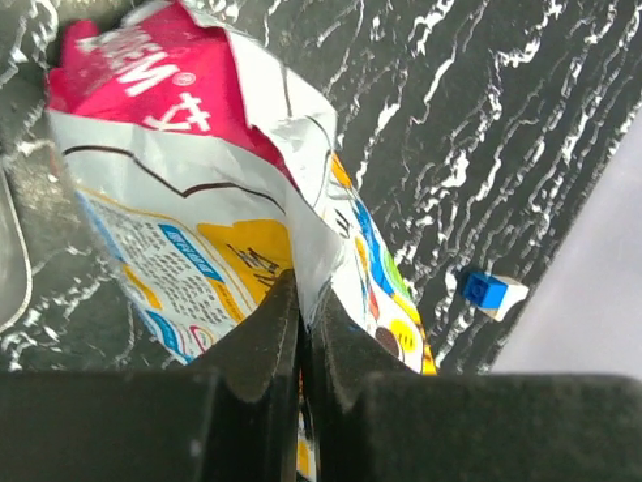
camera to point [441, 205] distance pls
Relative to the camera, point [441, 205] sits at a depth of 56.3 cm.
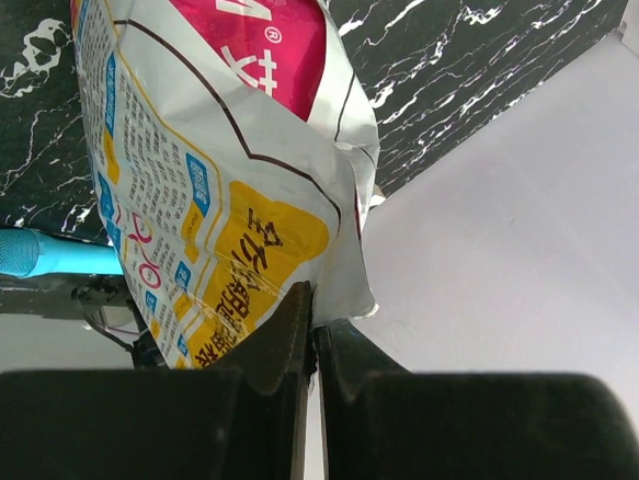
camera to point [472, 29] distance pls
Relative to the camera, point [472, 29] sits at a depth of 49.3 cm.
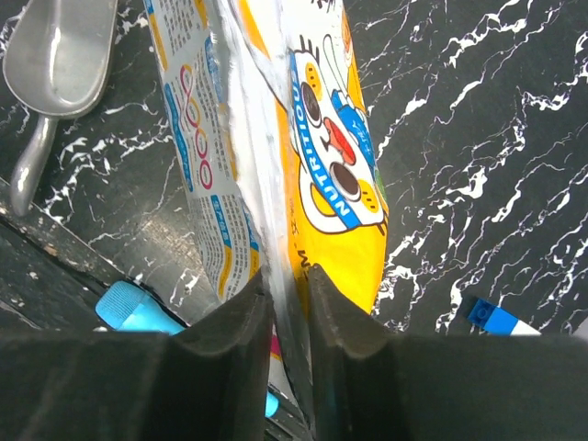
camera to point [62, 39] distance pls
Relative to the camera, point [62, 39] sits at a depth of 33.7 cm.
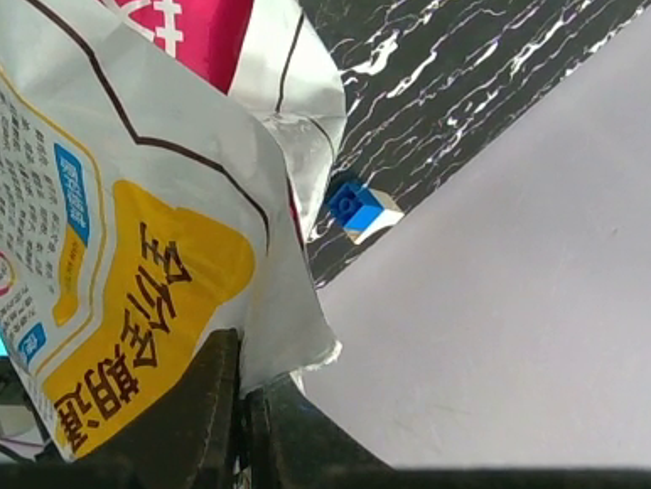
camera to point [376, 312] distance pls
Relative to the camera, point [376, 312] sits at a depth of 78.7 cm.
